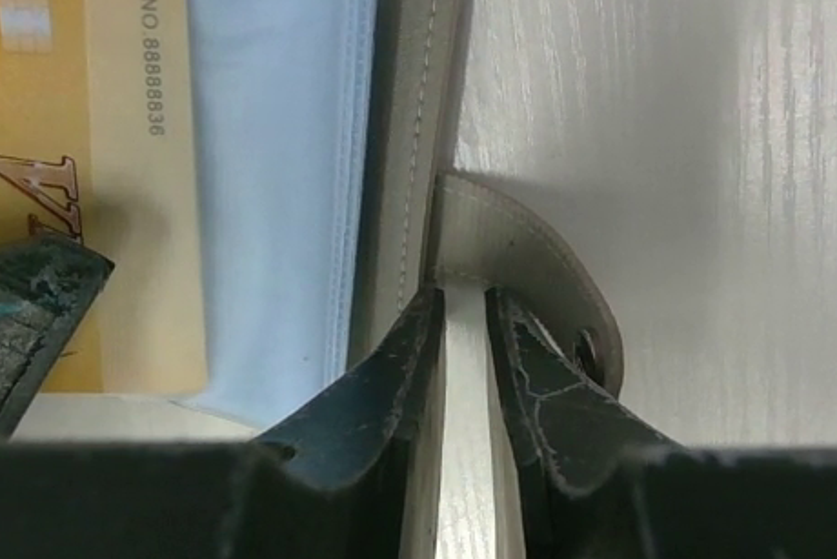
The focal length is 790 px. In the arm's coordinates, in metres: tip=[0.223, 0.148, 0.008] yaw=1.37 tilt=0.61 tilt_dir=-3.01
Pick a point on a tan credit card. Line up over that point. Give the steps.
Tan credit card: pixel (28, 46)
Where the gripper would land: (462, 302)
Offset right in the picture: about -0.077 m
Offset up in the picture: about 0.047 m
Picture right, in the arm's axes = (cos(yaw), sin(yaw)) = (cos(1.37), sin(1.37)) = (0.199, 0.980)
Picture up, in the arm's axes = (-sin(yaw), cos(yaw)) = (-0.980, 0.199)
Move = offset right * picture right + offset up * picture up = -0.077 * (0.199, 0.980) + 0.047 * (-0.980, 0.199) = (-0.061, -0.066) m
Target = tip + move = (0.223, 0.148) + (-0.061, -0.066) = (0.162, 0.082) m
Distance to move = sqrt((-0.061)^2 + (-0.066)^2) = 0.090 m
Lined up to begin with (within 0.02 m)? 0.090 >= 0.02, so no
